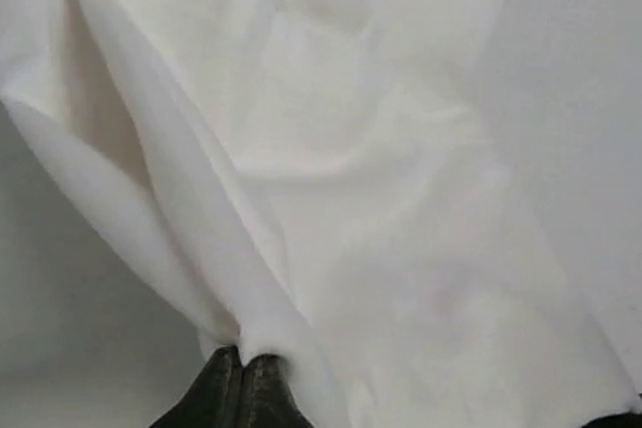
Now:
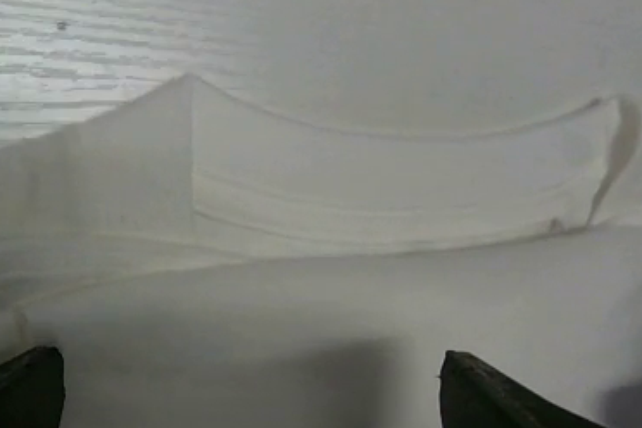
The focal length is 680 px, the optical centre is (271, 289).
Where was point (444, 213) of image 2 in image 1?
out of view
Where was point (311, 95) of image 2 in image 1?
out of view
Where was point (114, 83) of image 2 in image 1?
out of view
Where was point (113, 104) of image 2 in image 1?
out of view
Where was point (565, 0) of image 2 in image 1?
out of view
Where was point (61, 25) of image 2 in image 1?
out of view
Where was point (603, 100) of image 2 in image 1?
out of view
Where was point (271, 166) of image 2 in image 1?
out of view
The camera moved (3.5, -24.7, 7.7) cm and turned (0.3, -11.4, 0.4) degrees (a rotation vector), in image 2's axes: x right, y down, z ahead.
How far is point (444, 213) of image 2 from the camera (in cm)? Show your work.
Match in image 1: out of view, so can't triangulate
Depth by eye ≈ 20.1 cm
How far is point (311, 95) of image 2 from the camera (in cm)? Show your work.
Match in image 1: out of view, so can't triangulate
Depth by eye ≈ 17.6 cm
